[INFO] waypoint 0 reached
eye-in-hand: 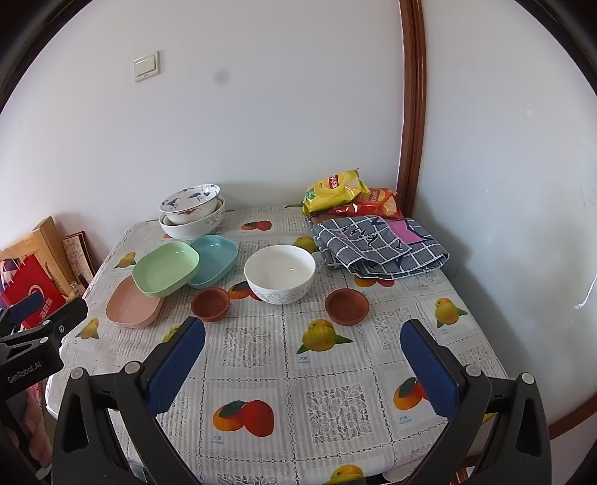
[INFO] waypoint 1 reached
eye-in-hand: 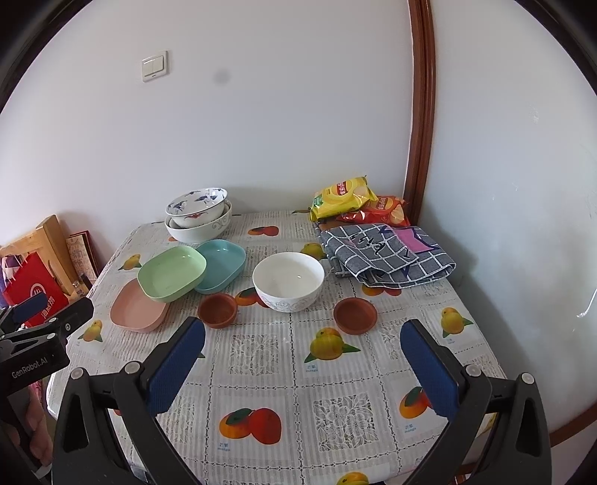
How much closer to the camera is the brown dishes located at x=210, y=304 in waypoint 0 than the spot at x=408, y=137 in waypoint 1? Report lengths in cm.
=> 25.7 cm.
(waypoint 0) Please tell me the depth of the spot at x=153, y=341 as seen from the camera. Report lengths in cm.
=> 32.4 cm.
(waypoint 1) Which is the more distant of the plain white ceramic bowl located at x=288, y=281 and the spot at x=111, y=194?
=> The spot at x=111, y=194.
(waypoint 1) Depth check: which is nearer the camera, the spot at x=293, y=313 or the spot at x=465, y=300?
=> The spot at x=293, y=313.
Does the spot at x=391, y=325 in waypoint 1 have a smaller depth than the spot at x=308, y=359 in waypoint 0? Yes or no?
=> No.
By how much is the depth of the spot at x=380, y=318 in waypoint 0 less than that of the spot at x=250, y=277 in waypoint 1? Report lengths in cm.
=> 10.5 cm.
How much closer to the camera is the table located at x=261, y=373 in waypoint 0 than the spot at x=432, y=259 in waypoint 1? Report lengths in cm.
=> 15.3 cm.
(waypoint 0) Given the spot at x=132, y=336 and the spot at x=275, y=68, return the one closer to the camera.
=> The spot at x=132, y=336.
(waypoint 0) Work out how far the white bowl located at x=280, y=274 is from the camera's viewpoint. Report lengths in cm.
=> 42.9 cm.
